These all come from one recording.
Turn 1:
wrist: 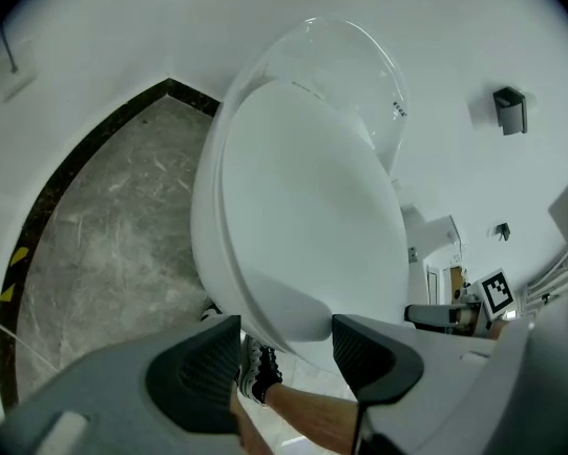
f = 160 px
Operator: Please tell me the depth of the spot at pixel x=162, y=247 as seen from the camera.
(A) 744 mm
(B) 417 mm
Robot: B
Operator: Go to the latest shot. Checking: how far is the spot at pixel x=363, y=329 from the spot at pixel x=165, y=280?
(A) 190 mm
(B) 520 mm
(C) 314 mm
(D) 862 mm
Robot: B
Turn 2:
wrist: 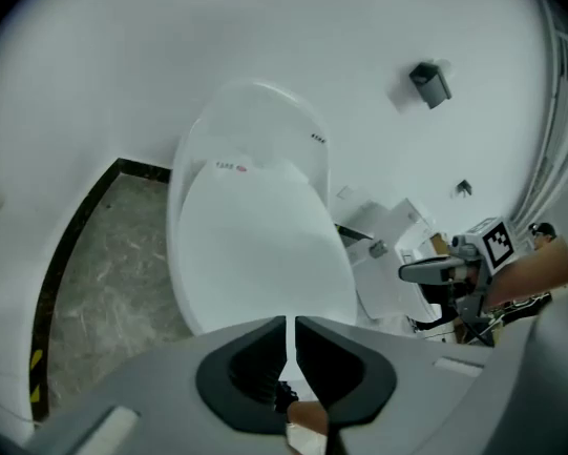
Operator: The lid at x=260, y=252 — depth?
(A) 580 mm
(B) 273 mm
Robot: B
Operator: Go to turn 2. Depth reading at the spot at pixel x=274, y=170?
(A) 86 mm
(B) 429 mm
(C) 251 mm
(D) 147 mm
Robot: B
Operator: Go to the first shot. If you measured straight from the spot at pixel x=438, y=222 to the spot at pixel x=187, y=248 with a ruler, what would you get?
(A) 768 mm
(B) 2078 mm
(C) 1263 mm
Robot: C
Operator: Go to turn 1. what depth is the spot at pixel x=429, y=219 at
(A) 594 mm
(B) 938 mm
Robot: B
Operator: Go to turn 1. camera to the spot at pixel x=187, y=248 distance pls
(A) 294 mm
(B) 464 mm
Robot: B
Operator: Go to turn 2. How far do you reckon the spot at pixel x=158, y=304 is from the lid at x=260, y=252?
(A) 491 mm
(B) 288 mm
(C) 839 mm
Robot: A
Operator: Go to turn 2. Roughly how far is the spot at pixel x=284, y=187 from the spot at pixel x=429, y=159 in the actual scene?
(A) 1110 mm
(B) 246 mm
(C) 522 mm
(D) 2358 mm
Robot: A
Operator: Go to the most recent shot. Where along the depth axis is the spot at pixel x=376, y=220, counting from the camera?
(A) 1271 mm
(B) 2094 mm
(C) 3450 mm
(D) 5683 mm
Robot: A
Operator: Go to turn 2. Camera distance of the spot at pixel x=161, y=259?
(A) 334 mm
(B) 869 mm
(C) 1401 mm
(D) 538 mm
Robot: D
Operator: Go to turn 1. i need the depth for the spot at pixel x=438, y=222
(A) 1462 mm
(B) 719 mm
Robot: B
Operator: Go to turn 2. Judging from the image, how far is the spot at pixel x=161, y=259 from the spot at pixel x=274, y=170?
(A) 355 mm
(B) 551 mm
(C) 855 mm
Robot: B
